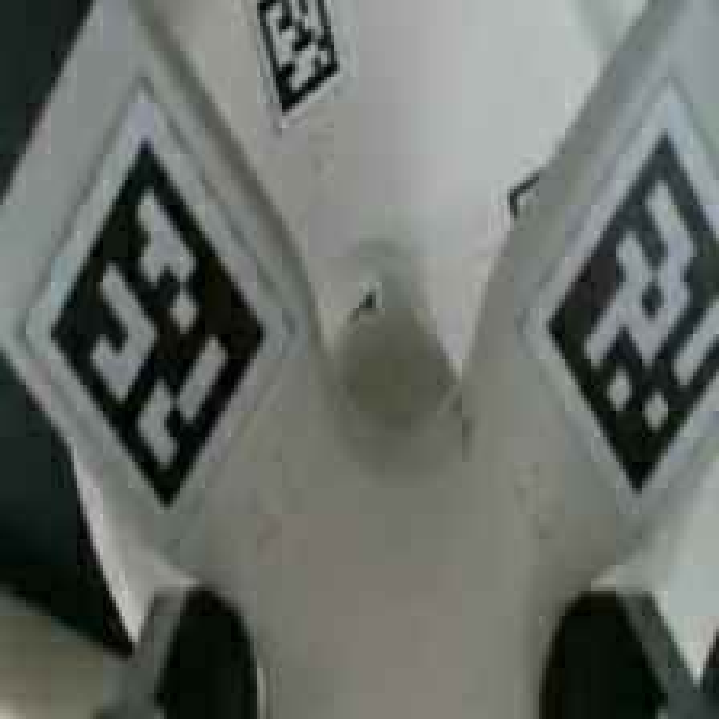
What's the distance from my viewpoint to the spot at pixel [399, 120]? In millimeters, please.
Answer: 167 millimetres.
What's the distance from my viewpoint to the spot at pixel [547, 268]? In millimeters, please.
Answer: 60 millimetres.
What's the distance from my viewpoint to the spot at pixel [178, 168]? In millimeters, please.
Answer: 58 millimetres.
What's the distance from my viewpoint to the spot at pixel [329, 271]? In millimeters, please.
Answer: 174 millimetres.
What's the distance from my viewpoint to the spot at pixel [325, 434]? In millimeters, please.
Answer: 65 millimetres.
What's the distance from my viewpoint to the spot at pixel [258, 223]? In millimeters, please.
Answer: 61 millimetres.
